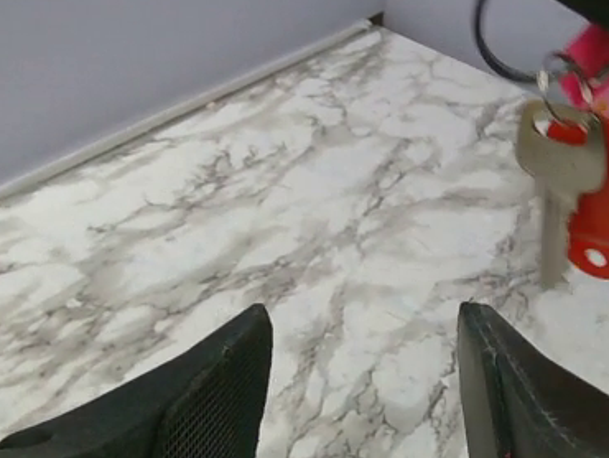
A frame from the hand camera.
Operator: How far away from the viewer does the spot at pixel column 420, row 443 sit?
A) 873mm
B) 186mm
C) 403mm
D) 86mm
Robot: C) 403mm
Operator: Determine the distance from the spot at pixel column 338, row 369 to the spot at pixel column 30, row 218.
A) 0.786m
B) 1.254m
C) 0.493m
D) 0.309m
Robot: D) 0.309m
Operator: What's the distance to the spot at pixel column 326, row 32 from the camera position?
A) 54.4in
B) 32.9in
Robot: B) 32.9in
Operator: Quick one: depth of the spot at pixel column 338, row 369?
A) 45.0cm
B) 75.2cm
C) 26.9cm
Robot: A) 45.0cm
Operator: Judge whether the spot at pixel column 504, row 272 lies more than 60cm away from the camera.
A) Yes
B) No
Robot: B) No
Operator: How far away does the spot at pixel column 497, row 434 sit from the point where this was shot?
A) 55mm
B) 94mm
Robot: B) 94mm
